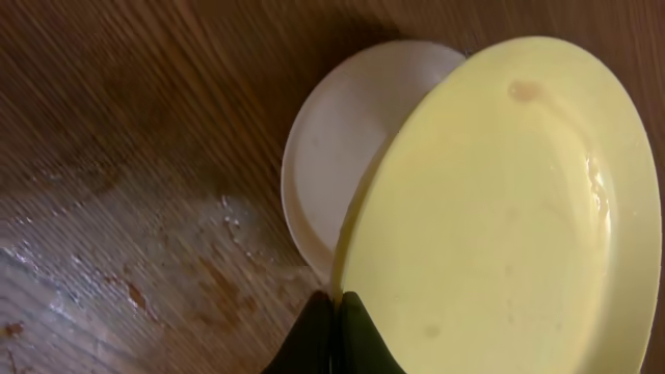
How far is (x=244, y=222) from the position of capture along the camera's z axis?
0.761 feet

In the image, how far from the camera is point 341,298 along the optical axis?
87 millimetres

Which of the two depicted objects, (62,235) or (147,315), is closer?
(62,235)

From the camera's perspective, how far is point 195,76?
0.662 ft

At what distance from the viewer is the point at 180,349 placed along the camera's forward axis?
237mm

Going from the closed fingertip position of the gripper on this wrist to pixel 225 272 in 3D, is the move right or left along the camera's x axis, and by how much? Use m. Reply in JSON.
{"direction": "left", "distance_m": 0.074}

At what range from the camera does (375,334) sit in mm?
68

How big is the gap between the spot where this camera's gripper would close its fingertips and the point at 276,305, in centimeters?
17.3

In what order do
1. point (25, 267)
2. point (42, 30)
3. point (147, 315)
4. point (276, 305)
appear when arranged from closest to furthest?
point (42, 30) < point (25, 267) < point (147, 315) < point (276, 305)

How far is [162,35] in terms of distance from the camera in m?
0.191

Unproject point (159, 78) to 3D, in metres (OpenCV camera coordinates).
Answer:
(-0.102, -0.064, 0.196)

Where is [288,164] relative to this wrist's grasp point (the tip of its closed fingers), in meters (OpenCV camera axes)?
(-0.030, -0.049, 0.133)

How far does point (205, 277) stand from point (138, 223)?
0.056 m

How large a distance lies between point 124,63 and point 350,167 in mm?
153

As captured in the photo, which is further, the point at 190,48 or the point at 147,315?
the point at 147,315

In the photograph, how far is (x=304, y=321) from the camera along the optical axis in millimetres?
73

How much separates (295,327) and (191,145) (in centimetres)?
17.0

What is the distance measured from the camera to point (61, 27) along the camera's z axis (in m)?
0.176

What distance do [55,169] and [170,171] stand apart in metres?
0.060

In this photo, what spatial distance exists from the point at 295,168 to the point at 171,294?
0.119 metres

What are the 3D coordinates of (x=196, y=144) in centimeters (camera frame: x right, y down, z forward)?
(-8.6, -2.7, 21.1)

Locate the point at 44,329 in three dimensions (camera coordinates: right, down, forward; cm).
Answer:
(-17.8, 8.7, 20.5)

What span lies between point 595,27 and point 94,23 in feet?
1.275

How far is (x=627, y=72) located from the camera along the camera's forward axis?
325 millimetres

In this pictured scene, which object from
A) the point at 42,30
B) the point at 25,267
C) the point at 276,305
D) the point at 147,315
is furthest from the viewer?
the point at 276,305

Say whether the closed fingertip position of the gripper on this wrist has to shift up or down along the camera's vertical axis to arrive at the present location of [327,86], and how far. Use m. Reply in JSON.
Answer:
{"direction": "up", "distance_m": 0.101}

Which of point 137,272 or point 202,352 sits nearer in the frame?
point 137,272
